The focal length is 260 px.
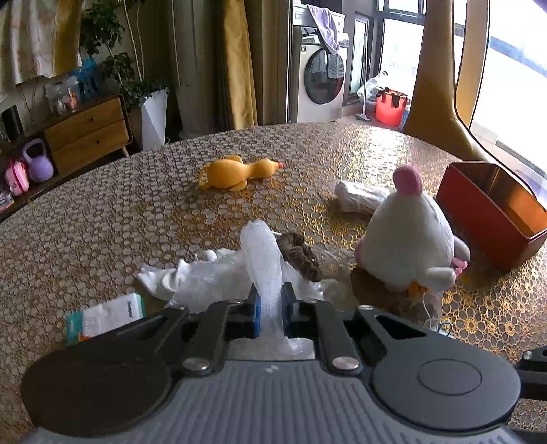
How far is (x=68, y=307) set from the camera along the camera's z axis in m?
0.200

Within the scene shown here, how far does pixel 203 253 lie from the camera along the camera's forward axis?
260mm

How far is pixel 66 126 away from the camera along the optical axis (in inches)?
38.22

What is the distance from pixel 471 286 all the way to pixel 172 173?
454 mm

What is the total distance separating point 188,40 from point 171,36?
0.131m

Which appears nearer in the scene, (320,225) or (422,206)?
(422,206)

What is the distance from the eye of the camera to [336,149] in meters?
0.457

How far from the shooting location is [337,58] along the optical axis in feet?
5.336

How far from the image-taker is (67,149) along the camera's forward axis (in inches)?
40.93

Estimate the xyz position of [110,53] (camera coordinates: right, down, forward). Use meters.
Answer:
(-0.979, -1.057, 1.055)

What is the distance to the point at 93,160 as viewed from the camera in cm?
120.4

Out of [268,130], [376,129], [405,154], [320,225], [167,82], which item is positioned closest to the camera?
[320,225]

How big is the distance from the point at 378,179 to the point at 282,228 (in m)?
0.200

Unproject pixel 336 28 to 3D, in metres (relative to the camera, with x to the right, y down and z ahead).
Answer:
(0.504, -1.523, 1.470)

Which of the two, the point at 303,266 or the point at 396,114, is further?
the point at 396,114

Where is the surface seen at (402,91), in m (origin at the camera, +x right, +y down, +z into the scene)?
(1.342, -1.384, 2.091)

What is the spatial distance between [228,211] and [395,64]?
108.05 inches

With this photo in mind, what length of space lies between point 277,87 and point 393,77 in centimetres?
158.1

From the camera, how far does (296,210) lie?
320mm

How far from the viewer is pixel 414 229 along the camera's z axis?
18.6 centimetres

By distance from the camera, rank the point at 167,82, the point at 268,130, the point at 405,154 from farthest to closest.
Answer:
the point at 167,82 → the point at 268,130 → the point at 405,154

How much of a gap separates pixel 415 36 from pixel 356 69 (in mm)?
790

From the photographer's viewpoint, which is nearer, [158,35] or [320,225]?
[320,225]
